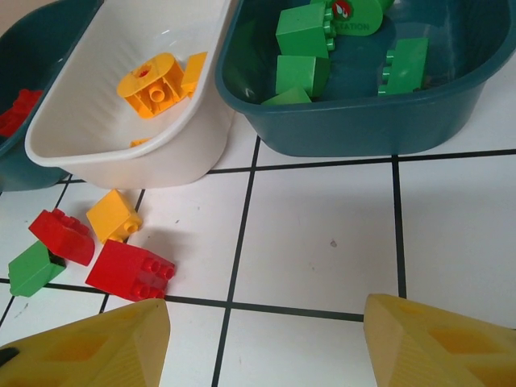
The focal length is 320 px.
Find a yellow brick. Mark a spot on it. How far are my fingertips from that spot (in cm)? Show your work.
Where the fingertips would meet: at (264, 314), depth ≈ 9.3 cm
Yellow brick: at (114, 218), depth ≈ 24.7 cm
Forward = object depth - fingertip depth = 24.7 - 9.3 = 15.4 cm
Right of the fingertips ≈ -11.4 cm
Down from the fingertips ≈ -1.8 cm
Total distance = sqrt(forward^2 + right^2 + down^2) = sqrt(15.4^2 + (-11.4)^2 + (-1.8)^2) = 19.2 cm
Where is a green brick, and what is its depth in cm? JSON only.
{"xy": [36, 266], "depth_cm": 25.0}
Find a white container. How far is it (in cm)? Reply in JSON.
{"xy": [81, 132], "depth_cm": 29.5}
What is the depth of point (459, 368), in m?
0.06
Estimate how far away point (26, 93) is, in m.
0.34
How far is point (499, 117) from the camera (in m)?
0.20
